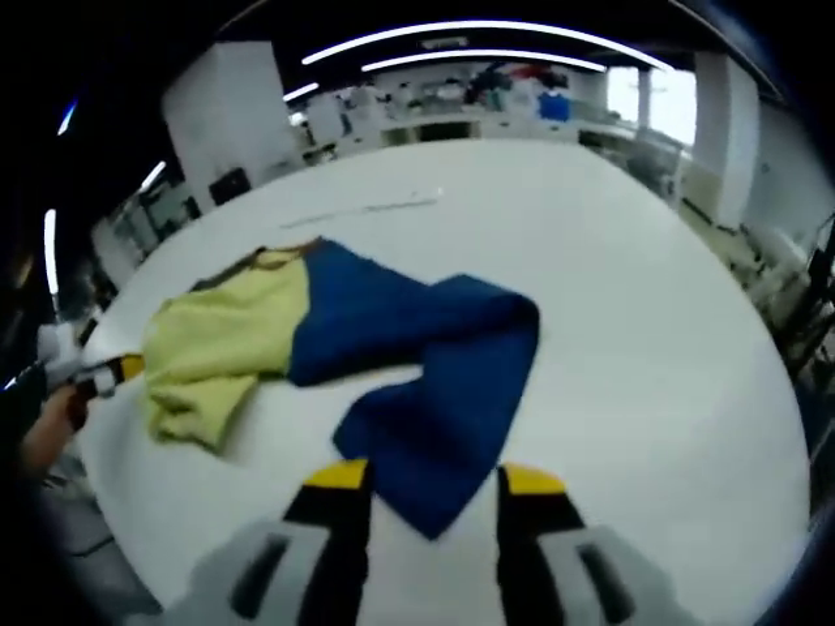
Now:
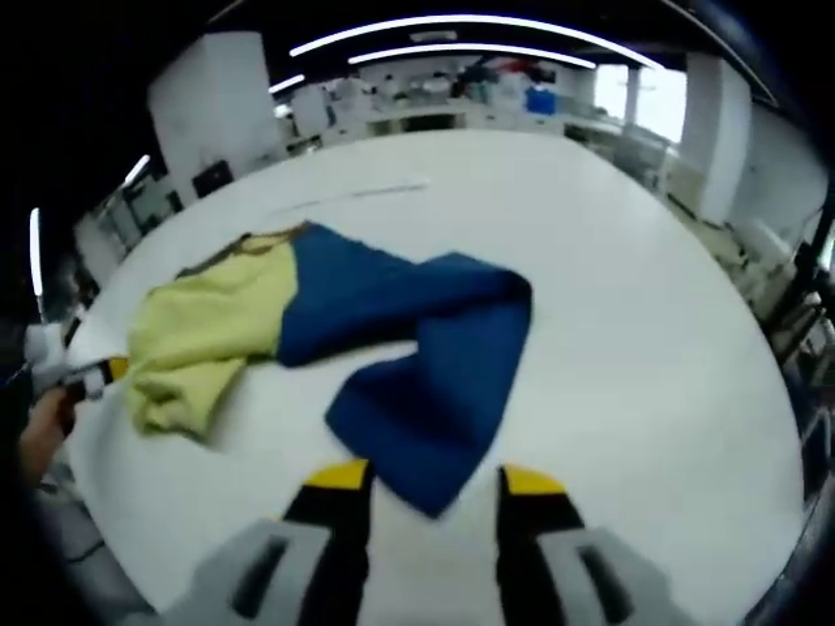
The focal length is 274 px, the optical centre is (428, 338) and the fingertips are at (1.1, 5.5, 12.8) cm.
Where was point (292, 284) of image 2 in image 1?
[304, 303]
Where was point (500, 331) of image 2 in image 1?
[507, 356]
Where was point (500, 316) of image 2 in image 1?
[507, 341]
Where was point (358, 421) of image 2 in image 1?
[363, 444]
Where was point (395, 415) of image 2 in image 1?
[399, 438]
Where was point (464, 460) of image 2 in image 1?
[467, 482]
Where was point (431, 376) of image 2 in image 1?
[436, 401]
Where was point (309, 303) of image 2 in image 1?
[320, 323]
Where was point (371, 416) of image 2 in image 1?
[376, 440]
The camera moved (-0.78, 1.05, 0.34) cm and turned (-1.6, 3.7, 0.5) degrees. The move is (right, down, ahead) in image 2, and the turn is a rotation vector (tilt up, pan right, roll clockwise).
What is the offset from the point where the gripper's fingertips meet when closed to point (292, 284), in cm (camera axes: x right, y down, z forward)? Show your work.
In image 1: (304, 303)
Lens distortion: too large to triangulate
Depth by eye ≈ 23.2 cm
Right of the camera ≈ -12.8 cm
Down from the camera ≈ -5.1 cm
Offset = (right, down, depth) − fingertips = (-12.8, -5.1, 23.2) − (1.1, 5.5, 12.8) = (-13.9, -10.6, 10.4) cm
Between the fingers? no
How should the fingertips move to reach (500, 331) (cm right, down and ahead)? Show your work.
In image 1: (507, 356)
Lens distortion: small
Corrected for the turn = (507, 356) rotated by (1.6, -3.7, -0.5) degrees = (488, 347)
Shift in y = 347 − 331 = 16 px
Pixels from centre = 347 − 338 = 9 px
Depth = (focal length × move down − pixels from centre × move ahead) ÷ shift = (274 × 1.05 − 9 × 0.34) ÷ 16 = (287.7 − 3.06) ÷ 16 = 284.64 ÷ 16 = 17.8 cm
Right of the camera = (x − centre x) × depth ÷ focal length = (500 − 428) × 17.8 ÷ 274 = 4.7 cm
Down from the camera = (y − centre y) × depth ÷ focal length = (331 − 338) × 17.8 ÷ 274 = -0.5 cm
Offset = (right, down, depth) − fingertips = (4.7, -0.5, 17.8) − (1.1, 5.5, 12.8) = (3.6, -6.0, 5.0) cm
Between the fingers? no
